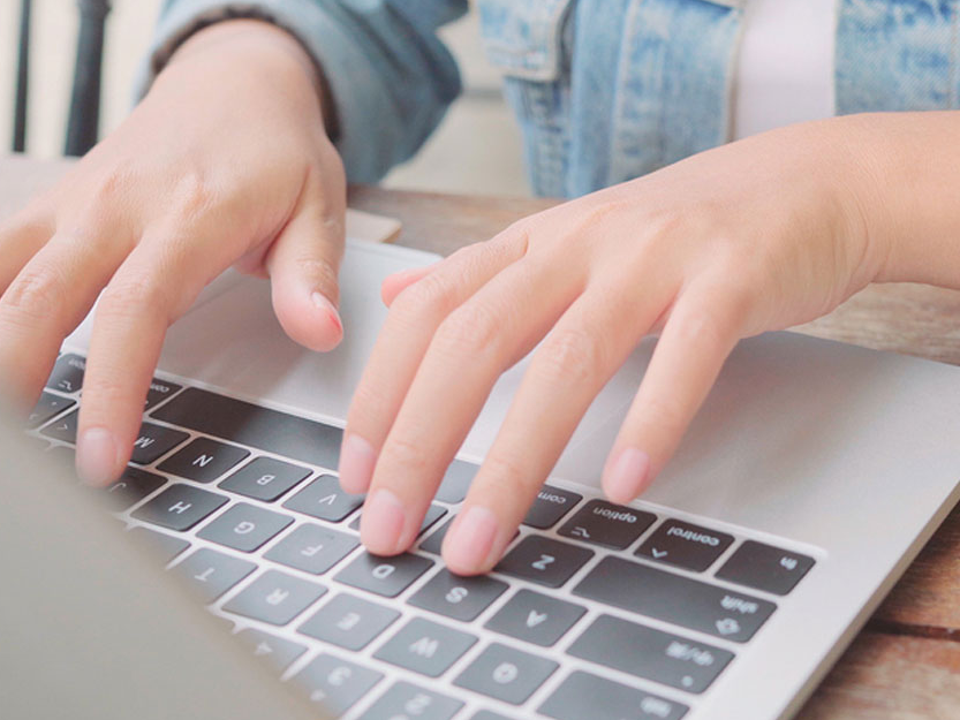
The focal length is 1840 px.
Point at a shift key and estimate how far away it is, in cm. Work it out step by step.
Position in the image: (675, 599)
Edges: (586, 575), (765, 622)
Size in pixels = √((765 - 586)² + (622 - 575)²) = 185 px
Physical size ≈ 4.0 cm
Distance from the camera = focal length × physical size / size in pixels = 1840 × 4.0 / 185 = 39.8 cm
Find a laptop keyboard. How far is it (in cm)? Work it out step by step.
Position in the image: (424, 630)
Edges: (30, 416), (701, 706)
Size in pixels = √((701 - 30)² + (706 - 416)²) = 731 px
Physical size ≈ 15.6 cm
Distance from the camera = focal length × physical size / size in pixels = 1840 × 15.6 / 731 = 39.3 cm
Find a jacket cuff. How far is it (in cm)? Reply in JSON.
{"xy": [309, 31], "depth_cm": 68.8}
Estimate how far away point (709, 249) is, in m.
0.47
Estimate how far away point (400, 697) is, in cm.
37.1
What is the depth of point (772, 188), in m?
0.50
